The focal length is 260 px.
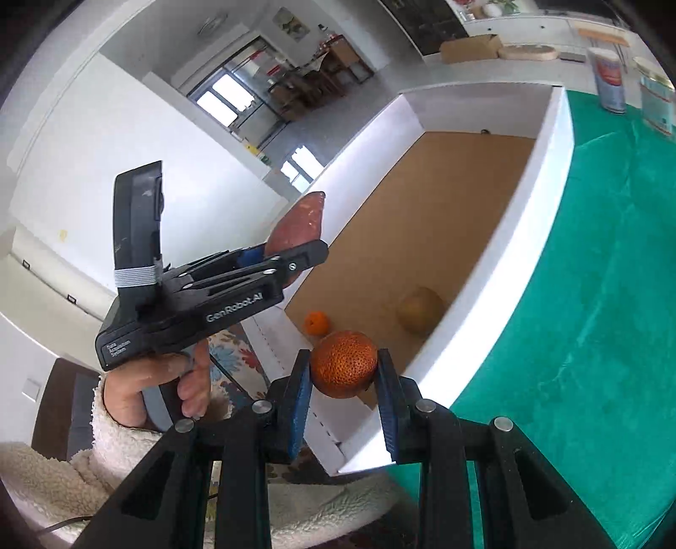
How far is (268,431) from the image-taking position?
0.233ft

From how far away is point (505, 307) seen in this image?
18.4cm

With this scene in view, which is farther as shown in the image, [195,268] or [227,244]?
[227,244]

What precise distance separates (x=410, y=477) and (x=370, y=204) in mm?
369

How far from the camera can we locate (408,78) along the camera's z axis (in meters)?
2.114

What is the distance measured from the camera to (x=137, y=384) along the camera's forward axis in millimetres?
110

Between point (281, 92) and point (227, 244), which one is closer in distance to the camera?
point (227, 244)

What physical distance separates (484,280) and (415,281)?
0.426 feet

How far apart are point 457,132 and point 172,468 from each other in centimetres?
50.2

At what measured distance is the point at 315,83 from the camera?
323.9 centimetres

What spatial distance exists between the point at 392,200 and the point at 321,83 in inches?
170.40

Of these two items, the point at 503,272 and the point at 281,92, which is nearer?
the point at 503,272

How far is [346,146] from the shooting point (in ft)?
1.216

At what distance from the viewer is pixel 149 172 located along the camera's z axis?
93 millimetres

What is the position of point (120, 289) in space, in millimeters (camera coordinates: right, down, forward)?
(-116, 0, 100)

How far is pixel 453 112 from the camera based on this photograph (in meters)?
0.325

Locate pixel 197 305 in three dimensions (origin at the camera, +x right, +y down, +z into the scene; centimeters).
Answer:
(-7.0, 0.7, 11.3)

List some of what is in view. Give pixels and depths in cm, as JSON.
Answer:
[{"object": "small orange", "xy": [317, 323], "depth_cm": 32.1}, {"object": "rough-skinned orange fruit", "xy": [343, 364], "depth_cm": 11.1}, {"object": "yellowish pear", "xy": [421, 310], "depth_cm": 23.0}]
